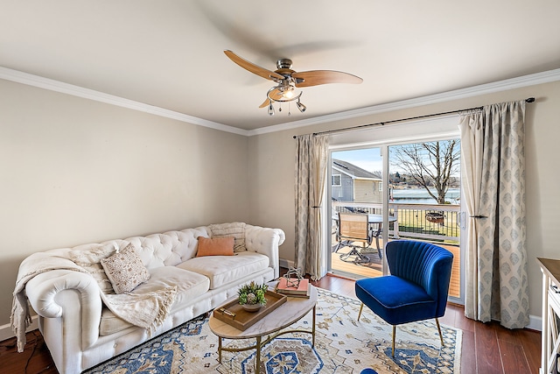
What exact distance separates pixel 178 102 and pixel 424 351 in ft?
12.3

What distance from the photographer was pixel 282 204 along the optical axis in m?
4.47

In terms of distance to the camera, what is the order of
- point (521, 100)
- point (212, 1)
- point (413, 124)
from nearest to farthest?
point (212, 1), point (521, 100), point (413, 124)

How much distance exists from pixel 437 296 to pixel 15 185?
13.2 ft

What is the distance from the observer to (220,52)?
2.08m

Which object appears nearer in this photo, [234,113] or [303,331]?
[303,331]

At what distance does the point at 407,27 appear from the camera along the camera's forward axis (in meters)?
1.76

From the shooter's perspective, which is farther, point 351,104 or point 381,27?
point 351,104

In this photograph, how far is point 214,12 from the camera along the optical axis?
161cm

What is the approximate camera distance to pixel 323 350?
7.19 feet

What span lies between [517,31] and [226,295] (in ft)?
11.6

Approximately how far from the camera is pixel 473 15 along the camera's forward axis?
1636 millimetres

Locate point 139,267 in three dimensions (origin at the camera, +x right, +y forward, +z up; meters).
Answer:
(-1.46, 2.62, -0.84)

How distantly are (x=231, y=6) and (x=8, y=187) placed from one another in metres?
2.67

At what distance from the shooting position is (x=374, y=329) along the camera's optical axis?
8.28 ft

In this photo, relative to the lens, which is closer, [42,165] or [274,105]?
[42,165]

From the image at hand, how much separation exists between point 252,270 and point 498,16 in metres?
3.28

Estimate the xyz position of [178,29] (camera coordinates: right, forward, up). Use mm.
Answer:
(-719, 1782, 1111)

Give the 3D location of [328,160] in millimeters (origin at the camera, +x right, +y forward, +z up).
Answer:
(792, 4121, 428)

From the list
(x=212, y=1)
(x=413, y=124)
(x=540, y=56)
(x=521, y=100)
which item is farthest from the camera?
(x=413, y=124)

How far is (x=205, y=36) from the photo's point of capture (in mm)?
1861

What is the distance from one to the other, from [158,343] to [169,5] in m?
2.68

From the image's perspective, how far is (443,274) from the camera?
2.17 meters
